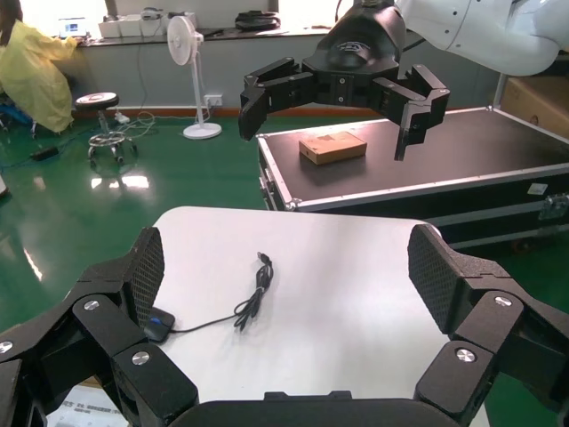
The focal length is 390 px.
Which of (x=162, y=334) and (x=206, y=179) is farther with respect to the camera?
(x=206, y=179)

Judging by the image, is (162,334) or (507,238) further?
(507,238)

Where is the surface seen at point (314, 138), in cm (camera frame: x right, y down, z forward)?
(13.2, -34.1, 177.5)

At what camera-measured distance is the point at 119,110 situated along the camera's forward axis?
384.3 cm

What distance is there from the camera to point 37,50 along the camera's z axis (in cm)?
317.9

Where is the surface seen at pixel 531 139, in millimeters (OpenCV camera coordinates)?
(1151, -347, 1876)

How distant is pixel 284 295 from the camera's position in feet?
2.067

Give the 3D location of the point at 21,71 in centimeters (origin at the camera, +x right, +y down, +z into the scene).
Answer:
(-222.9, -120.5, 313.3)

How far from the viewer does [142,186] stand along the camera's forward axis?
104.18 inches

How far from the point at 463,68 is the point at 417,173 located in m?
2.256

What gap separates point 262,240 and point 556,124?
6.202 feet

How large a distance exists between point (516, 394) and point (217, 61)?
330.2 centimetres

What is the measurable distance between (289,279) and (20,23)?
11.838 ft

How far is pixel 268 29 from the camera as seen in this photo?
3.491 metres

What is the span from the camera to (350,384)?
497mm

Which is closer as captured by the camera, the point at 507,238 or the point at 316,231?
the point at 316,231

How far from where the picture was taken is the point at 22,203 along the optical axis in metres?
2.393

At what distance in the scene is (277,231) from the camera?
0.779 meters

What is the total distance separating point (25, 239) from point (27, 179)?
0.785m

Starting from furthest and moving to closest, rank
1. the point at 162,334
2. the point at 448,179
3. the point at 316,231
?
the point at 448,179, the point at 316,231, the point at 162,334

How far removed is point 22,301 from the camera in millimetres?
1707

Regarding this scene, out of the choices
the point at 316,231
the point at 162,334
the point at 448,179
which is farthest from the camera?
the point at 448,179

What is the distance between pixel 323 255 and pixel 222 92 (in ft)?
10.883
